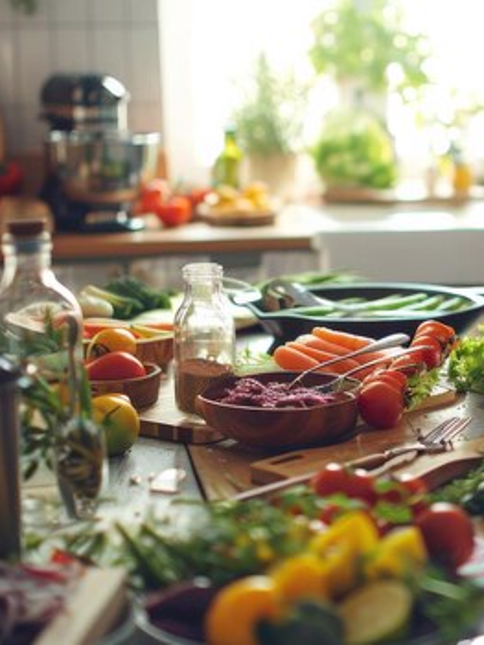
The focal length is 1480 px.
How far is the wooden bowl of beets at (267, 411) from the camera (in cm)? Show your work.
Edge pixels: (196, 410), (357, 410)
True size ≈ 23.1 cm
Size in pixels = 357 − 196 = 161 px
Distance from the camera = focal length × true size / size in pixels = 1480 × 23.1 / 161 = 212.3 cm
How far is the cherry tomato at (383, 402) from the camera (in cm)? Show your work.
Edge pixels: (380, 380), (380, 429)
True size ≈ 7.4 cm
Size in pixels = 429 − 380 = 49 px
Distance from the camera = focal length × true size / size in pixels = 1480 × 7.4 / 49 = 223.5 cm
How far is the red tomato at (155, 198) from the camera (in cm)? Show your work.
Edge pixels: (138, 194), (171, 194)
True size ≈ 10.8 cm
Size in pixels = 171 − 138 = 33 px
Distance from the camera = focal length × true size / size in pixels = 1480 × 10.8 / 33 = 484.4 cm
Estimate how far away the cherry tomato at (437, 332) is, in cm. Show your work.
Edge pixels: (413, 335), (456, 337)
True size ≈ 7.5 cm
Size in pixels = √((456 − 413)² + (337 − 335)²) = 43 px
Distance from the camera = focal length × true size / size in pixels = 1480 × 7.5 / 43 = 258.1 cm
